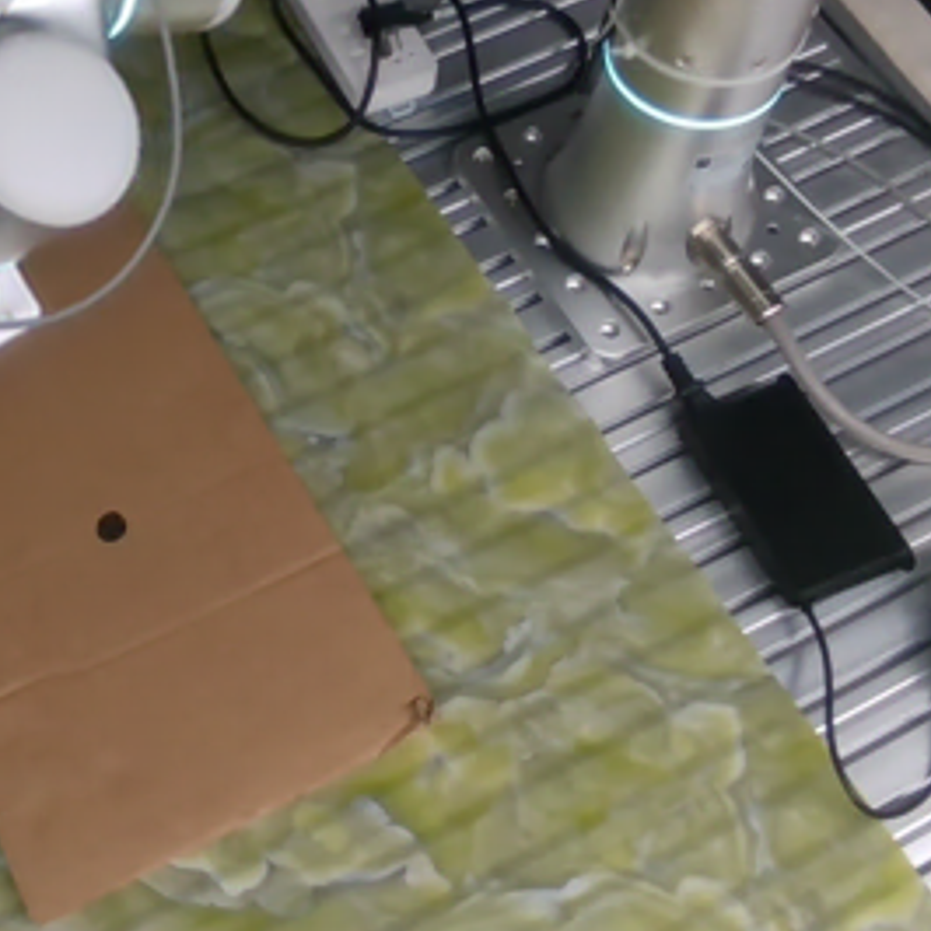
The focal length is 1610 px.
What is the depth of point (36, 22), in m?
0.767
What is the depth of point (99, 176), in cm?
77.6
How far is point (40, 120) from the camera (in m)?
0.760
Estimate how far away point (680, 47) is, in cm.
104.0
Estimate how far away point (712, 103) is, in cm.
107.4
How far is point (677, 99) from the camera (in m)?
1.078
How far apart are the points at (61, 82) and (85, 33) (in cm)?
3.0
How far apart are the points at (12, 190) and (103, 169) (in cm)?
4.6
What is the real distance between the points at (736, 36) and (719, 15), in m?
0.022
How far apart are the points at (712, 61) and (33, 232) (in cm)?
47.7
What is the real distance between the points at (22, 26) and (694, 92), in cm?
50.0
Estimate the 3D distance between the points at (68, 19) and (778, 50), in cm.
50.5
